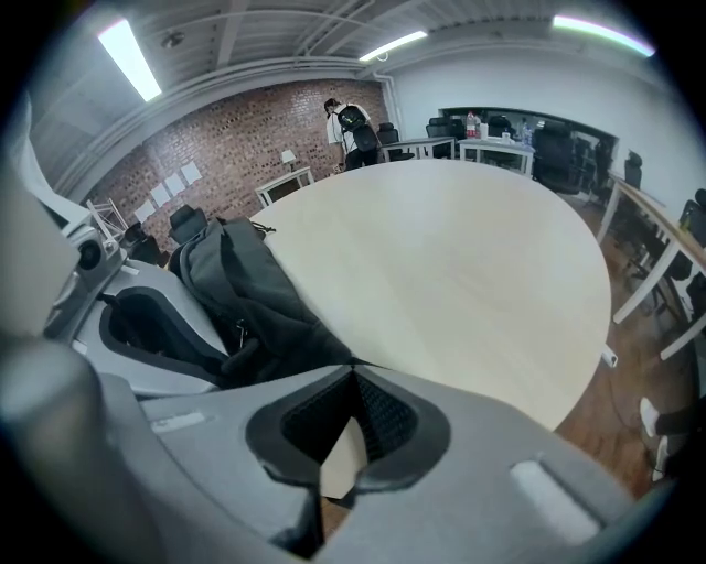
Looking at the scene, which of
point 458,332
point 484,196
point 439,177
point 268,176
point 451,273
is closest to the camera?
point 458,332

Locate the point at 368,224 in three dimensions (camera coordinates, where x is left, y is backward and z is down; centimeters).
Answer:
(-2.3, -28.9, -10.5)

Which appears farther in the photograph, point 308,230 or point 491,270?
point 308,230

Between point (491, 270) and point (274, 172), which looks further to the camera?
point (274, 172)

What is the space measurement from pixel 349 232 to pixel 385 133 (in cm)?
381.1

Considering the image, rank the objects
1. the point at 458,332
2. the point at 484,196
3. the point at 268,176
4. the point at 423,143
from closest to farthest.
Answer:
the point at 458,332
the point at 484,196
the point at 423,143
the point at 268,176

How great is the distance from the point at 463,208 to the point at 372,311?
256mm

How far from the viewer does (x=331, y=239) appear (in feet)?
0.930

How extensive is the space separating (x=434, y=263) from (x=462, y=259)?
3.5 centimetres

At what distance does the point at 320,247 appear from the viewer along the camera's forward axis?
27.5 cm

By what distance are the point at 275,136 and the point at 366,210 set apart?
3161 millimetres

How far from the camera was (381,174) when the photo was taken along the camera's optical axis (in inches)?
21.76

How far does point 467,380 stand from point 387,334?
0.072m

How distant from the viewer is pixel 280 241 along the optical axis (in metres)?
0.339

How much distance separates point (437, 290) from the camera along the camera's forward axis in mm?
156

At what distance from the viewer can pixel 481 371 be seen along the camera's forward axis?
0.095 m

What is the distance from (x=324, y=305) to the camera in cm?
18.2

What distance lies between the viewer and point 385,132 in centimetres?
264.9

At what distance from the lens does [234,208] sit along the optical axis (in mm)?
2200

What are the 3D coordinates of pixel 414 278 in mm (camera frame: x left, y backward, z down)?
(-63, -175, -5)

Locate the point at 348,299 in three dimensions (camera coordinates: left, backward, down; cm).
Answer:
(0.9, -18.0, 1.8)

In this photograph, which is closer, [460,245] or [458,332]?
[458,332]

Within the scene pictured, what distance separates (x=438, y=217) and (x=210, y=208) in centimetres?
309.9
